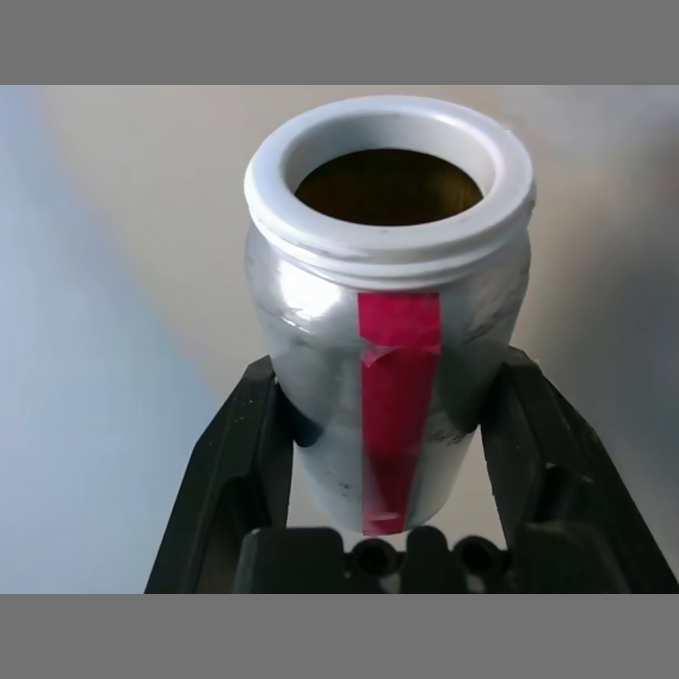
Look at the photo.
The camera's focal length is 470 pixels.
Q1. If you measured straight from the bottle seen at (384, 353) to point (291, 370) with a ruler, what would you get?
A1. 22 mm

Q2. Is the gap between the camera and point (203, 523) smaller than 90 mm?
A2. Yep

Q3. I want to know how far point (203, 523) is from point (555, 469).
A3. 55 mm

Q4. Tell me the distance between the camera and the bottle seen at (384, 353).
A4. 71 mm

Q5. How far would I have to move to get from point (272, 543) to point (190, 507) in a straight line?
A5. 18 mm

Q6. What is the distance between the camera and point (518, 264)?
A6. 75 mm

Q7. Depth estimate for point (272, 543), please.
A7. 63 mm

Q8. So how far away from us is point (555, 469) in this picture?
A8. 74 mm

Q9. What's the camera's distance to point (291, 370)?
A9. 86 mm

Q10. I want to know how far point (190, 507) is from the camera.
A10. 74 mm

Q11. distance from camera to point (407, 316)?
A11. 69 mm

